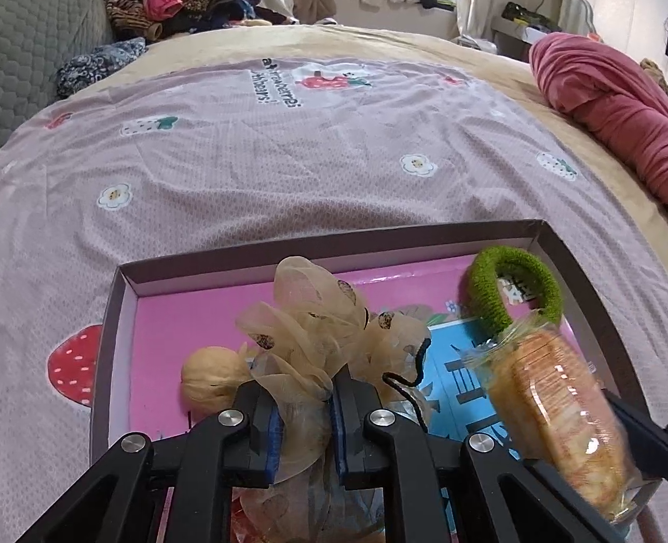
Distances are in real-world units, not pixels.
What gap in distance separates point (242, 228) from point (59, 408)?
16.9 cm

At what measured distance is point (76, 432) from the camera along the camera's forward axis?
116 mm

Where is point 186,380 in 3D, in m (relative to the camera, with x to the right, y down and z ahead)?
(-0.065, 0.049, 0.126)

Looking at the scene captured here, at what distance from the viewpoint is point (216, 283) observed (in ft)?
0.59

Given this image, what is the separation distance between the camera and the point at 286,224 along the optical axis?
214mm

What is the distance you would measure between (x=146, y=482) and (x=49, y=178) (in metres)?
0.37

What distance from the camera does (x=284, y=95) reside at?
0.38m

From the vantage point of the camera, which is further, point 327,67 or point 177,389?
point 327,67

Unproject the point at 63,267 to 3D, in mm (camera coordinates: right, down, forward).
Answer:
(-202, -3, 177)

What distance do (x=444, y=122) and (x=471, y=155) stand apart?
0.08 metres

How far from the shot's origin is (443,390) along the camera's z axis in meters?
0.16

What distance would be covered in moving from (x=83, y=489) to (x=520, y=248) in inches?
10.93

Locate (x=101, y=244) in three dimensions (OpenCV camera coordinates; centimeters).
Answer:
(-17.2, -2.0, 19.4)

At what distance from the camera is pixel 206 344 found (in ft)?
0.53

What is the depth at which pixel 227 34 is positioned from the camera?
0.88 meters

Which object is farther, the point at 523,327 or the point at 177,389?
the point at 177,389

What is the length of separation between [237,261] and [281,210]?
5.6 cm

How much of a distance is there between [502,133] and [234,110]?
0.35 metres

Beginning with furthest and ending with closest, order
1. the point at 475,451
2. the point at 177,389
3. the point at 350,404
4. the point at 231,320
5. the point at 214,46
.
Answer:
1. the point at 214,46
2. the point at 231,320
3. the point at 177,389
4. the point at 350,404
5. the point at 475,451

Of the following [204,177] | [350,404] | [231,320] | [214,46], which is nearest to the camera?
[350,404]

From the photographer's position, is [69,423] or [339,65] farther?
[339,65]

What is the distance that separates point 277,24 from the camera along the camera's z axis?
4.527 feet

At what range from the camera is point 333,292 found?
10.8 cm
